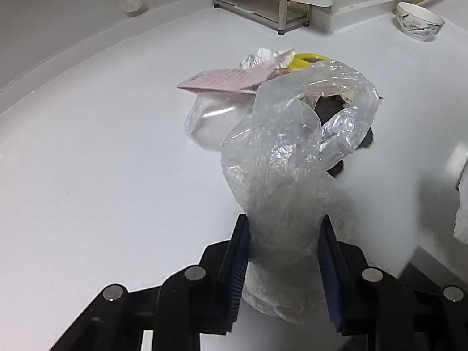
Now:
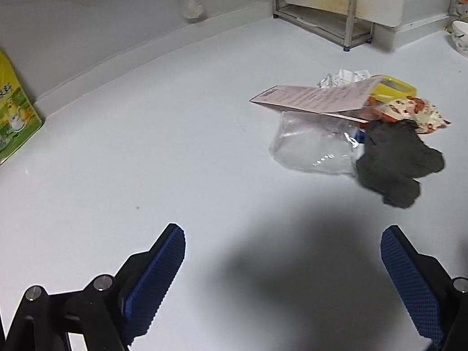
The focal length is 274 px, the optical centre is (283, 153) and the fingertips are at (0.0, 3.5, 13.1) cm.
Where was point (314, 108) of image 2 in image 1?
[228, 87]
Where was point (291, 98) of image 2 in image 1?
[212, 80]
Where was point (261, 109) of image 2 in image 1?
[186, 94]
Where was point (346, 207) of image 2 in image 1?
[255, 186]
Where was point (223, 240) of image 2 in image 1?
[142, 224]
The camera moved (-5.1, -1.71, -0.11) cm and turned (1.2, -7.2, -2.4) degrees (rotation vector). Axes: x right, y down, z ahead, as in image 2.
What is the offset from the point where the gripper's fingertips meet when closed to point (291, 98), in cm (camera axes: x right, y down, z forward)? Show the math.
Same point in image 1: (212, 80)
Lens distortion: too large to triangulate
Estimated depth ≈ 35.8 cm
Right of the camera ≈ 1.1 cm
Down from the camera ≈ -7.4 cm
Offset = (right, down, depth) − fingertips = (1.1, -7.4, 35.8) − (0.0, 3.5, 13.1) = (1.1, -10.9, 22.7) cm
Between the fingers? no
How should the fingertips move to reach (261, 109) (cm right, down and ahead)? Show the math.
Same point in image 1: (186, 94)
Lens distortion: too large to triangulate
Estimated depth ≈ 35.3 cm
Right of the camera = (x − centre x) × depth / focal length = (261 − 283) × 35.3 / 274 = -2.8 cm
Down from the camera = (y − centre y) × depth / focal length = (109 − 153) × 35.3 / 274 = -5.7 cm
Offset = (right, down, depth) − fingertips = (-2.8, -5.7, 35.3) − (0.0, 3.5, 13.1) = (-2.8, -9.2, 22.2) cm
Between the fingers? no
